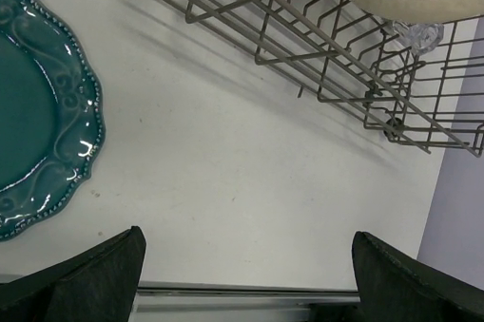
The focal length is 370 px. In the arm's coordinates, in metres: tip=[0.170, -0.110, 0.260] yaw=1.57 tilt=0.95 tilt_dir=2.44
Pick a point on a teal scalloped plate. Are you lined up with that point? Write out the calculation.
Teal scalloped plate: at (31, 129)
Going straight down, the gripper lands at: (76, 171)
Error right in the picture ≈ -0.028 m
Error up in the picture ≈ 0.036 m
Picture right, in the arm's axes = (cos(yaw), sin(yaw)) = (cos(1.57), sin(1.57)) = (0.001, 1.000)
Picture up, in the arm's axes = (-sin(yaw), cos(yaw)) = (-1.000, 0.001)
Move = error right × picture right + error up × picture up = -0.028 × (0.001, 1.000) + 0.036 × (-1.000, 0.001) = (-0.036, -0.028) m
Target = tip + move = (0.170, -0.110) + (-0.036, -0.028) = (0.134, -0.138) m
Distance to move = √((-0.036)² + (-0.028)²) = 0.046 m
Lined up (within 0.02 m)? 0.046 ≥ 0.02, so no
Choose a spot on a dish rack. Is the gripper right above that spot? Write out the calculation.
Dish rack: at (340, 52)
Going straight down, the gripper lands at: (76, 171)
Error right in the picture ≈ 0.175 m
Error up in the picture ≈ 0.100 m
Picture right, in the arm's axes = (cos(yaw), sin(yaw)) = (cos(1.57), sin(1.57)) = (0.001, 1.000)
Picture up, in the arm's axes = (-sin(yaw), cos(yaw)) = (-1.000, 0.001)
Move = error right × picture right + error up × picture up = 0.175 × (0.001, 1.000) + 0.100 × (-1.000, 0.001) = (-0.100, 0.175) m
Target = tip + move = (0.170, -0.110) + (-0.100, 0.175) = (0.070, 0.065) m
Distance to move = √((-0.100)² + 0.175²) = 0.202 m
Lined up (within 0.02 m)? 0.202 ≥ 0.02, so no
